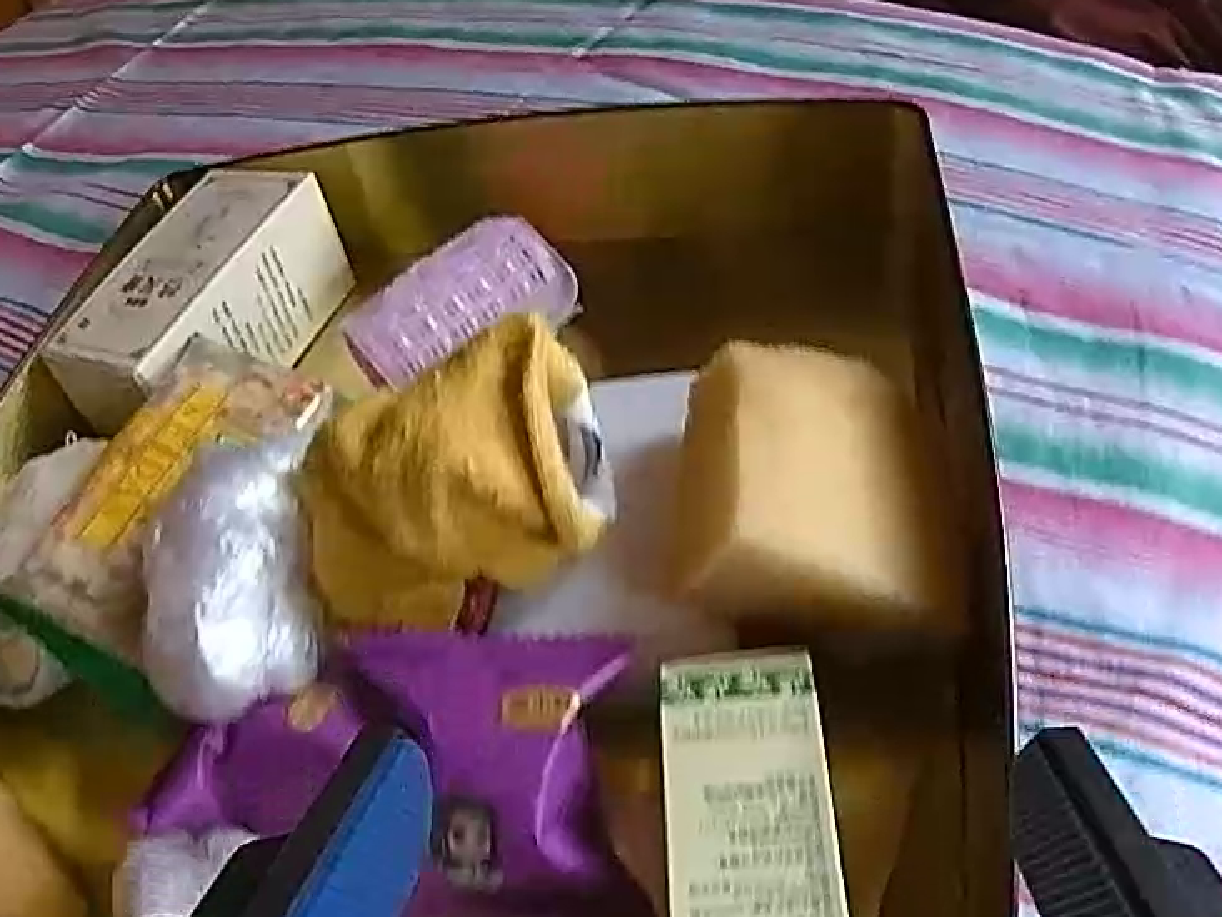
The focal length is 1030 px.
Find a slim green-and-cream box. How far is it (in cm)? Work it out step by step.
Location: (759, 834)
Edge pixels: (664, 847), (837, 830)
Span in pixels = sqrt((837 - 664)^2 + (847 - 830)^2) = 174 px
Actual span ≈ 3.1 cm
Depth = focal length * actual span / span in pixels = 1030 * 3.1 / 174 = 18.4 cm
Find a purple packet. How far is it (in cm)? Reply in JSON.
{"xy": [509, 801], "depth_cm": 17.7}
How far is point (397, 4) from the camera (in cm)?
53.1
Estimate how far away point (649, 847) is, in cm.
18.4
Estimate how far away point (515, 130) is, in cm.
32.3
